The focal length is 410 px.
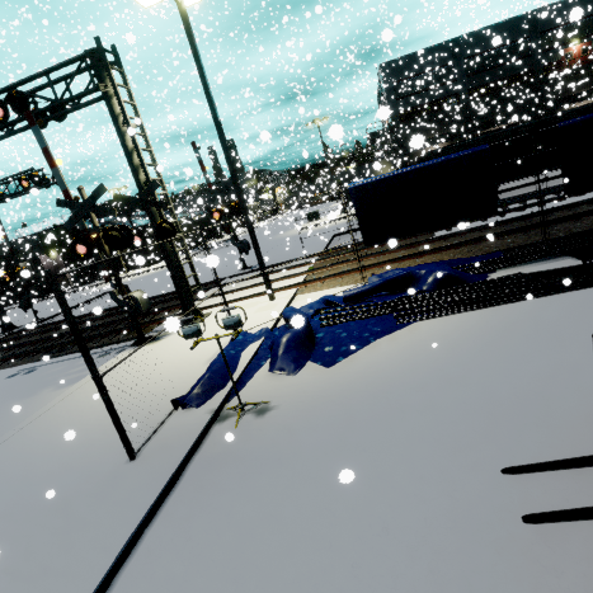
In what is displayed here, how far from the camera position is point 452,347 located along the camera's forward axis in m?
7.17

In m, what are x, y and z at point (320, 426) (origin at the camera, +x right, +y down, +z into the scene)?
(0.36, 1.93, 5.94)

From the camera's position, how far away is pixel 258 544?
4.13 metres

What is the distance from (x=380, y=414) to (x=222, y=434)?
2.56 meters

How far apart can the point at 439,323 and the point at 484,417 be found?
3542 millimetres

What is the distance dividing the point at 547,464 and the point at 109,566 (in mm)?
4788

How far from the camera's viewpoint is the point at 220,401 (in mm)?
7397

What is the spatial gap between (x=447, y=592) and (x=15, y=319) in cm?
4025

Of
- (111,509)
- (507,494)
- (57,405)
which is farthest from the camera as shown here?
(57,405)

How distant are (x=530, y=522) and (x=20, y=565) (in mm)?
5482

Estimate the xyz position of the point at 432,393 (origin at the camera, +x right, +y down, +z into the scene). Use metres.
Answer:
(2.02, 1.45, 5.93)

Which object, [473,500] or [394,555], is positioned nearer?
[394,555]

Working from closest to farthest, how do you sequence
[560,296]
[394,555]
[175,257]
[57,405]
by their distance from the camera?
[394,555], [560,296], [57,405], [175,257]

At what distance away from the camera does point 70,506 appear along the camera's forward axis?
5.55 m

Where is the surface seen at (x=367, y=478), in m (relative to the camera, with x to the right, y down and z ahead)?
(0.82, 2.11, 4.60)

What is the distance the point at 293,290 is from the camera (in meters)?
14.8

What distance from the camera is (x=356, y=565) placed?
3575 mm

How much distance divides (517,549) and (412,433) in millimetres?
1933

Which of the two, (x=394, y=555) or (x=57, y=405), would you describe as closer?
(x=394, y=555)

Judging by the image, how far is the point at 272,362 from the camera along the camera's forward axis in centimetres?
838

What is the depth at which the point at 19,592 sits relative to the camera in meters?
4.26

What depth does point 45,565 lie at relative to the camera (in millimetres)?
4546

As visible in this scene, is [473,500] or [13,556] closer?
[473,500]
